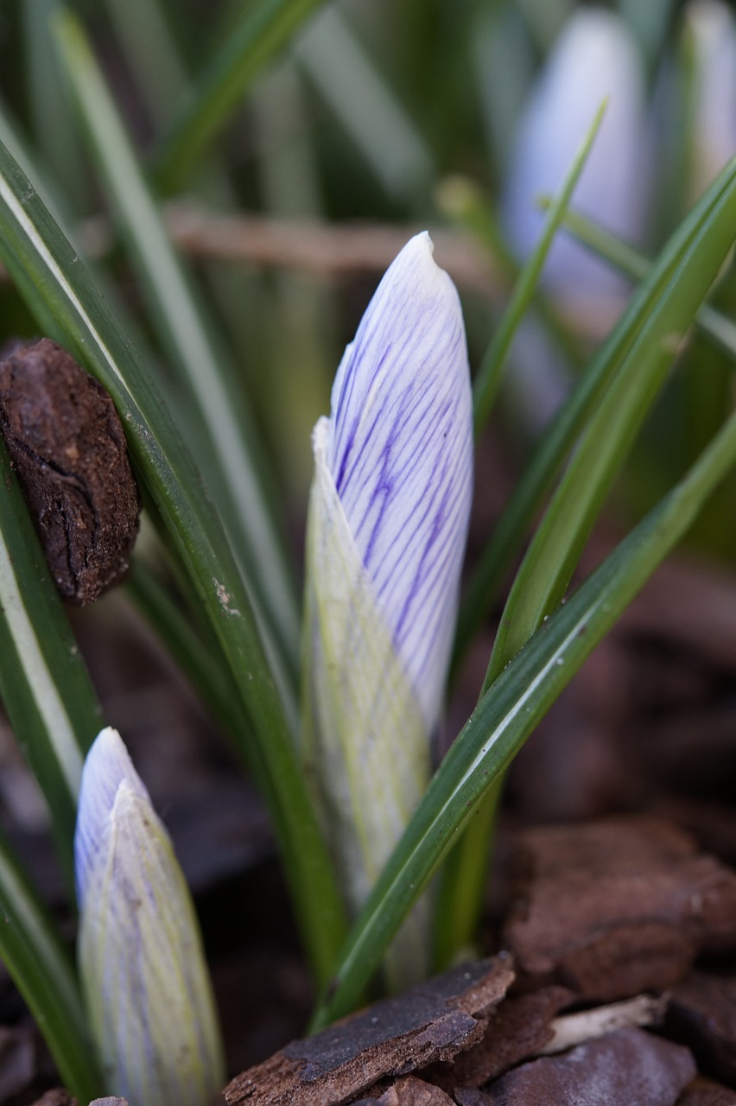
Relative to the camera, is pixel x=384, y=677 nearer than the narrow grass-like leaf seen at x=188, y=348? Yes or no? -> yes
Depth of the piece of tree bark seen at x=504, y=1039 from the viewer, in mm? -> approx. 118 millimetres
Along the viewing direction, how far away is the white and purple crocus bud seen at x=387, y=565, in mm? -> approx. 116 millimetres
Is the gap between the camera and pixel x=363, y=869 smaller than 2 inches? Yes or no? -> no
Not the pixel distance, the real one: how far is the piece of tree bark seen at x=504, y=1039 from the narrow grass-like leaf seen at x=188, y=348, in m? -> approx. 0.070 metres
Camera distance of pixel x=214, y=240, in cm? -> approx. 17.4 centimetres
